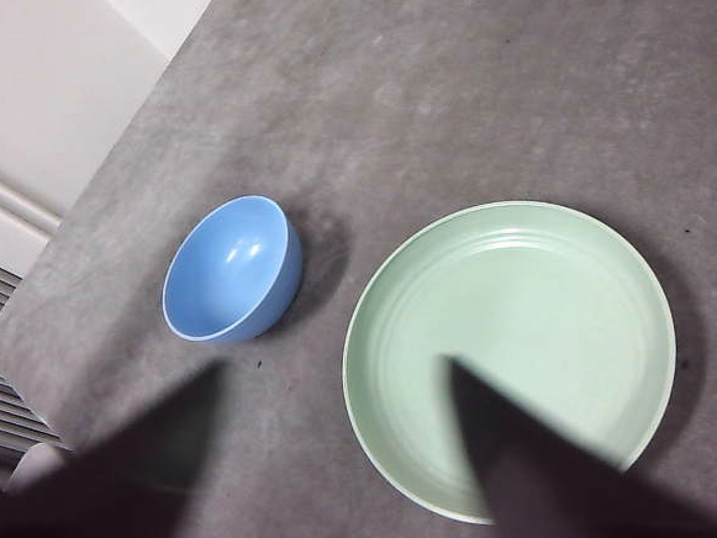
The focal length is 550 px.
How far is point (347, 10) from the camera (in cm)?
66.4
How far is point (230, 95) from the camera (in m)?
0.717
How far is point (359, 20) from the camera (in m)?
0.637
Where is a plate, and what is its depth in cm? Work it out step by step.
Location: (533, 316)
Edges: (349, 417), (663, 290)
Size in the image = √((663 − 349)² + (417 − 290)²) = 339 px
Real size ≈ 19.7 cm
Depth = focal length × real size ÷ size in the image = 550 × 19.7 ÷ 339 = 32.0 cm
